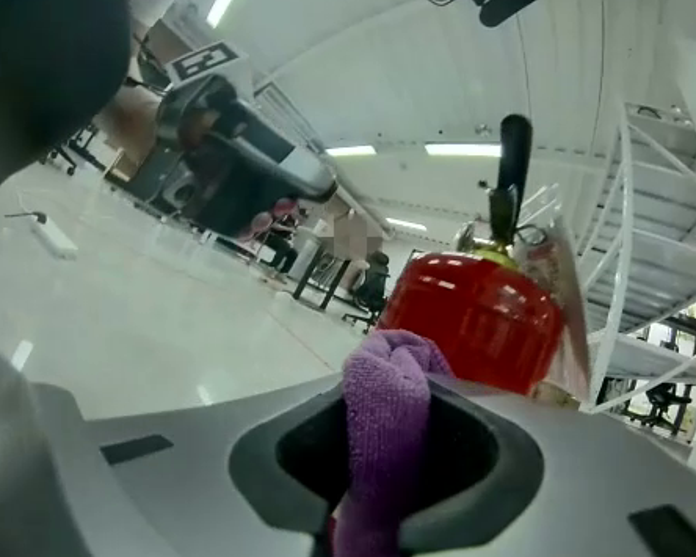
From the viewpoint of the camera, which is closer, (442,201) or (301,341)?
(301,341)

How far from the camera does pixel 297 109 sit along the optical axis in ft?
12.83

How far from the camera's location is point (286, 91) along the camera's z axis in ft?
11.62

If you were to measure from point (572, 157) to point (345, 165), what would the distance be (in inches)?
174.99

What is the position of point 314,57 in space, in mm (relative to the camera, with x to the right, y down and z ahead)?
(-618, -3022, 2533)

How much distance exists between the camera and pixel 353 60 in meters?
2.33

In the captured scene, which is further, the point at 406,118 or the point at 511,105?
the point at 406,118

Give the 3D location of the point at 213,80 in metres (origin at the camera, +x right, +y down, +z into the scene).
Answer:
(-0.105, -0.138, 0.132)

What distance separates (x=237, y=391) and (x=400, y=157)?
13.823 feet

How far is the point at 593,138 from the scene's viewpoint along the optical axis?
140.1 cm

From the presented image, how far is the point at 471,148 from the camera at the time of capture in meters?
2.29

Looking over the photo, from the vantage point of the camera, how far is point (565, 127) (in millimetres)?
1547

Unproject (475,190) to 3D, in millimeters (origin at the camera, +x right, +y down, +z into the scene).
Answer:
(2176, -1516, 3505)

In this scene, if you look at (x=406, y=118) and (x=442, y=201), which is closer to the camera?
(x=406, y=118)

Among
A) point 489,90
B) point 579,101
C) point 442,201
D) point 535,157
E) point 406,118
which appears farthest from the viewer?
point 442,201

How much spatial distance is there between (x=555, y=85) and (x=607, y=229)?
159.0 cm

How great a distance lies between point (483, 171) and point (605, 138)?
1.81 metres

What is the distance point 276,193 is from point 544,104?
115.60 inches

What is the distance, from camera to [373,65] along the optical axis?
2.26 metres

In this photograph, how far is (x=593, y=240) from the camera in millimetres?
1092

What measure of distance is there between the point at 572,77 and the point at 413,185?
3.46m

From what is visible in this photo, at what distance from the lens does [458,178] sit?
3462 mm

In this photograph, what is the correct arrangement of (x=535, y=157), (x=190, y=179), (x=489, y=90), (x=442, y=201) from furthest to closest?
(x=442, y=201) > (x=535, y=157) > (x=489, y=90) > (x=190, y=179)
